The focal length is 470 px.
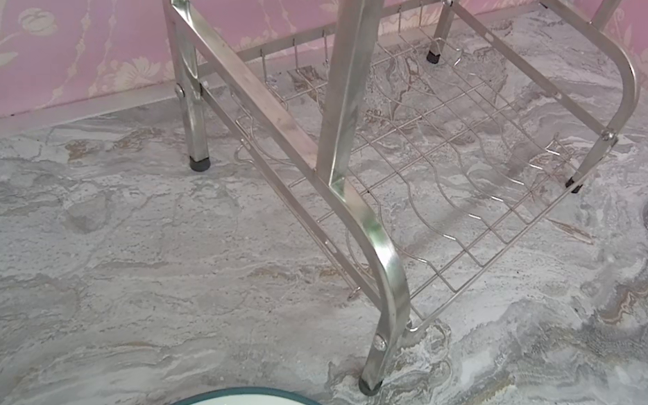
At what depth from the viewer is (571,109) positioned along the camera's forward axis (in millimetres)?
429

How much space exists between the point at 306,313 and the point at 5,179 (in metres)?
0.244

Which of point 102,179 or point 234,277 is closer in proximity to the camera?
point 234,277

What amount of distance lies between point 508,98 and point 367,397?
1.281ft

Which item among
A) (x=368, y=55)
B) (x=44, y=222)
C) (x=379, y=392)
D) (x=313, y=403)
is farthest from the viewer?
(x=44, y=222)

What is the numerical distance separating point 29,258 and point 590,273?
0.458 meters

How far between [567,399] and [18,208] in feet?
1.435

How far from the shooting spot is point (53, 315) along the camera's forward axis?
35.4cm

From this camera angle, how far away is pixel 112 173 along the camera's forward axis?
42.5 centimetres

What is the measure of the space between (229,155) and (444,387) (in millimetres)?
263

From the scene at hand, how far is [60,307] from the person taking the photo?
14.07 inches

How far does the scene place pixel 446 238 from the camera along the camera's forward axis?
42.1 centimetres

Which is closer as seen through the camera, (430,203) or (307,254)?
(307,254)

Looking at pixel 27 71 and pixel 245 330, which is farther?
pixel 27 71

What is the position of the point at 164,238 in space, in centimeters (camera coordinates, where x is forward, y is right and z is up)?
(39.4, -11.6, -2.5)

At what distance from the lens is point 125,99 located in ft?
1.541

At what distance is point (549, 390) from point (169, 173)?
356 mm

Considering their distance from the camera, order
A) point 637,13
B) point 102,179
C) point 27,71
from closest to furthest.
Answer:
point 102,179
point 27,71
point 637,13

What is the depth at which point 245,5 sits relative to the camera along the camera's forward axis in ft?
1.618

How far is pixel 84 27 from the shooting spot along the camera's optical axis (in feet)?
1.445

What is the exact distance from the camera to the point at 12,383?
329 millimetres

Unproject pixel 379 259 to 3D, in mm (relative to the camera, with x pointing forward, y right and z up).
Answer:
(234, 30, -27)

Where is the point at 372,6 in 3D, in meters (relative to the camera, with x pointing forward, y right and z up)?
(0.181, 0.020, 0.071)
